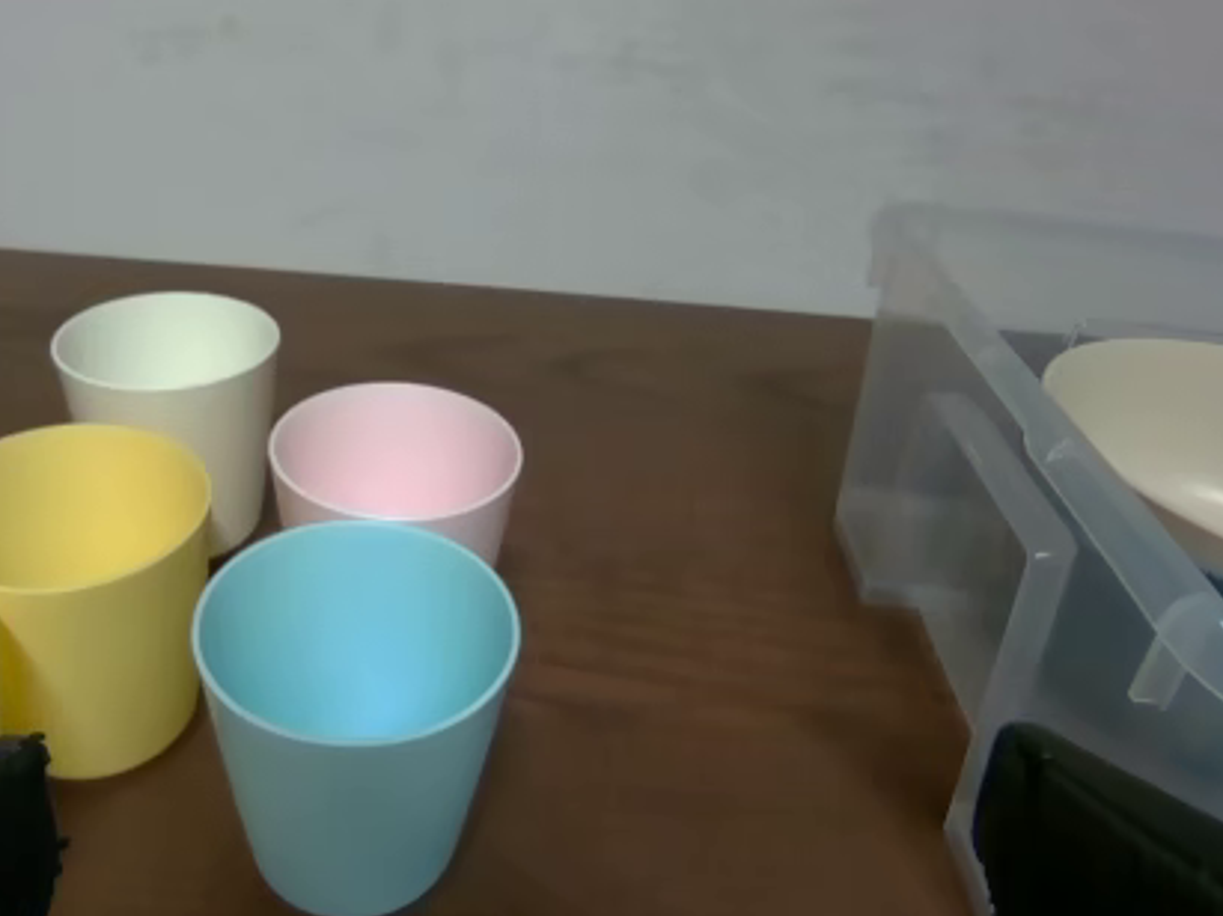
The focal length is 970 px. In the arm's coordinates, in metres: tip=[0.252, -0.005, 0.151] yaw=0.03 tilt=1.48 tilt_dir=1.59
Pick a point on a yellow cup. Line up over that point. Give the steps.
Yellow cup: pixel (58, 521)
Going straight down, the gripper lands: below the picture
Gap right in the picture ≈ -0.124 m
Gap up in the picture ≈ 0.175 m
Picture right, in the arm's axes = (cos(yaw), sin(yaw)) = (cos(0.03), sin(0.03)) = (1.000, 0.030)
Picture up, in the arm's axes = (-sin(yaw), cos(yaw)) = (-0.030, 1.000)
Move = gap right * picture right + gap up * picture up = -0.124 * (1.000, 0.030) + 0.175 * (-0.030, 1.000) = (-0.129, 0.171) m
Target = tip + move = (0.252, -0.005) + (-0.129, 0.171) = (0.123, 0.166) m
Distance to move = sqrt((-0.129)^2 + 0.171^2) = 0.214 m
Lined up before moving (within 0.02 m)? 0.214 >= 0.02, so no
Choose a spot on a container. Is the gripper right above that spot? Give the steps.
Container: pixel (1102, 658)
Going straight down, the gripper lands: below the picture
Gap right in the picture ≈ 0.148 m
Gap up in the picture ≈ 0.100 m
Picture right, in the arm's axes = (cos(yaw), sin(yaw)) = (cos(0.03), sin(0.03)) = (1.000, 0.030)
Picture up, in the arm's axes = (-sin(yaw), cos(yaw)) = (-0.030, 1.000)
Move = gap right * picture right + gap up * picture up = 0.148 * (1.000, 0.030) + 0.100 * (-0.030, 1.000) = (0.145, 0.104) m
Target = tip + move = (0.252, -0.005) + (0.145, 0.104) = (0.397, 0.099) m
Distance to move = sqrt(0.145^2 + 0.104^2) = 0.178 m
Lined up (within 0.02 m)? 0.178 >= 0.02, so no
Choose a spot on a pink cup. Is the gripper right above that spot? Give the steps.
Pink cup: pixel (388, 450)
Going straight down, the gripper lands: below the picture
Gap right in the picture ≈ -0.027 m
Gap up in the picture ≈ 0.219 m
Picture right, in the arm's axes = (cos(yaw), sin(yaw)) = (cos(0.03), sin(0.03)) = (1.000, 0.030)
Picture up, in the arm's axes = (-sin(yaw), cos(yaw)) = (-0.030, 1.000)
Move = gap right * picture right + gap up * picture up = -0.027 * (1.000, 0.030) + 0.219 * (-0.030, 1.000) = (-0.034, 0.218) m
Target = tip + move = (0.252, -0.005) + (-0.034, 0.218) = (0.218, 0.213) m
Distance to move = sqrt((-0.034)^2 + 0.218^2) = 0.221 m
Lined up (within 0.02 m)? 0.221 >= 0.02, so no
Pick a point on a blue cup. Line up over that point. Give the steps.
Blue cup: pixel (355, 620)
Going straight down, the gripper lands: below the picture
Gap right in the picture ≈ -0.028 m
Gap up in the picture ≈ 0.142 m
Picture right, in the arm's axes = (cos(yaw), sin(yaw)) = (cos(0.03), sin(0.03)) = (1.000, 0.030)
Picture up, in the arm's axes = (-sin(yaw), cos(yaw)) = (-0.030, 1.000)
Move = gap right * picture right + gap up * picture up = -0.028 * (1.000, 0.030) + 0.142 * (-0.030, 1.000) = (-0.032, 0.141) m
Target = tip + move = (0.252, -0.005) + (-0.032, 0.141) = (0.220, 0.136) m
Distance to move = sqrt((-0.032)^2 + 0.141^2) = 0.145 m
Lined up before moving (within 0.02 m)? 0.145 >= 0.02, so no
